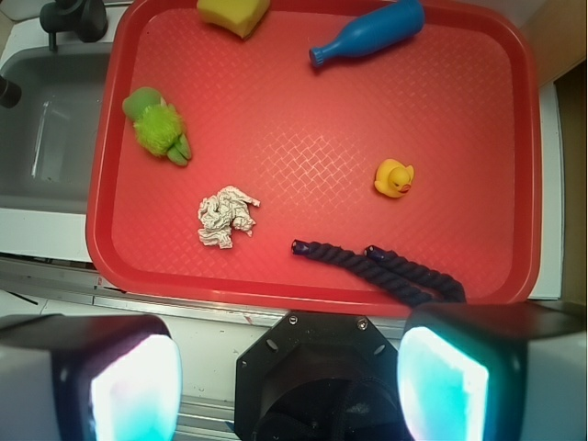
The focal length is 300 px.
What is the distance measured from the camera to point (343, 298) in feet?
0.870

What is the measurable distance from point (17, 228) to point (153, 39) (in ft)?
0.793

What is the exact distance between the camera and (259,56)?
29.3 centimetres

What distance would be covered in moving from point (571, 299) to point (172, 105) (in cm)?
43.0

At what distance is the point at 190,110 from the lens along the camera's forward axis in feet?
0.955

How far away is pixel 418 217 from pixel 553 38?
0.712ft

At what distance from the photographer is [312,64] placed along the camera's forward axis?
0.290m

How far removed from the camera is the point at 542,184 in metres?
0.276

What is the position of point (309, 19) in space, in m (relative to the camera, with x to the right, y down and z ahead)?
(0.030, -0.206, 0.295)

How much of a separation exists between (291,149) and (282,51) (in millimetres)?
100

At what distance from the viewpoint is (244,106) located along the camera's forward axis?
0.289m

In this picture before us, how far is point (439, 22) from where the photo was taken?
28.9 centimetres

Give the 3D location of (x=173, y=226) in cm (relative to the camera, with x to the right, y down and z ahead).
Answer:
(-10.0, 0.1, 28.4)

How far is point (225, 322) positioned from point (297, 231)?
0.354 feet

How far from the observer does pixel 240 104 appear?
0.290 m

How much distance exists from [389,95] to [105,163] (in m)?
0.278

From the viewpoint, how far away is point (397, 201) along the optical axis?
27.8 cm

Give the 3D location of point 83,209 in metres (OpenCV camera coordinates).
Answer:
(-0.195, -0.015, 0.293)
